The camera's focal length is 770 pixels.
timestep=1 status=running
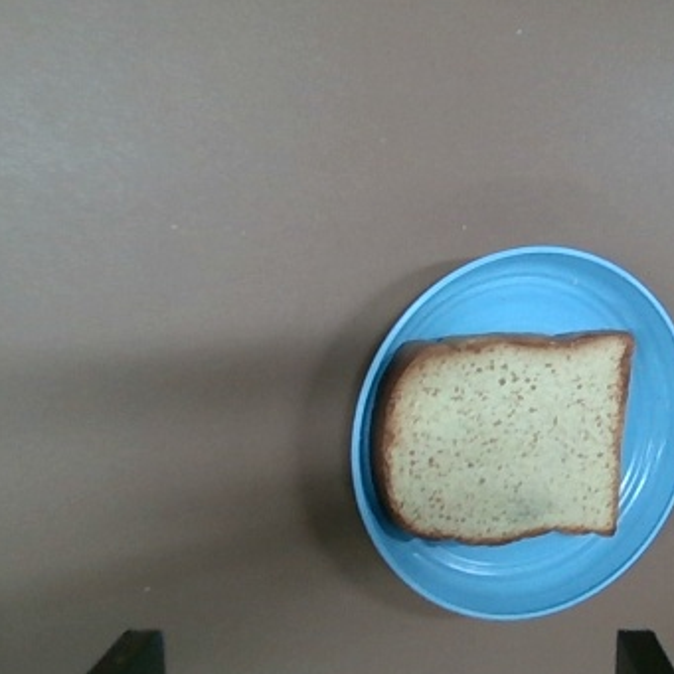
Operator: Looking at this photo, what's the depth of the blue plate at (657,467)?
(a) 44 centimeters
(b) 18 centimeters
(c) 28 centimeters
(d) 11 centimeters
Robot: a
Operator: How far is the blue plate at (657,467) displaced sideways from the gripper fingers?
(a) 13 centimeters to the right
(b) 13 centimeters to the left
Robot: a
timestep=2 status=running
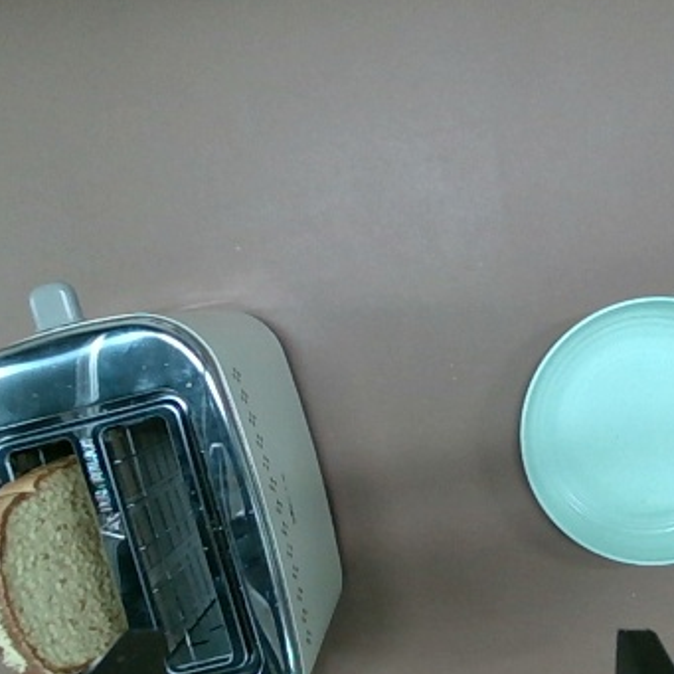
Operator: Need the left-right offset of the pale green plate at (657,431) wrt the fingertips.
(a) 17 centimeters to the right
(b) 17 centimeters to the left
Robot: a
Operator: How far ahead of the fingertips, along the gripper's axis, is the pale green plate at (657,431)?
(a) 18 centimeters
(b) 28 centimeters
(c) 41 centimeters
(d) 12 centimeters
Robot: c
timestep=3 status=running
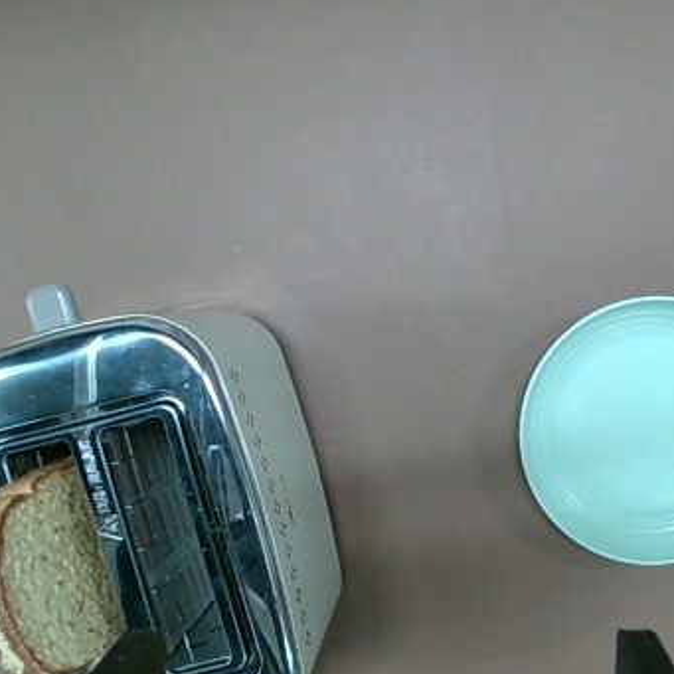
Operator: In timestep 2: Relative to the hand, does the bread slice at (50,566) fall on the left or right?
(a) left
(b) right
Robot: a
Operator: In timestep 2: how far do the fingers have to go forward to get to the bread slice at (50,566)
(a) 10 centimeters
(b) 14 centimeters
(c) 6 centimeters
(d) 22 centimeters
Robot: d
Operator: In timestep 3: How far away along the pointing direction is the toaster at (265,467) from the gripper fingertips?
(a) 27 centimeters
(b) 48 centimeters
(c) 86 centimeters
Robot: a
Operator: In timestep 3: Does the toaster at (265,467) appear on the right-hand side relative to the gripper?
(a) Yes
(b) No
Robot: b
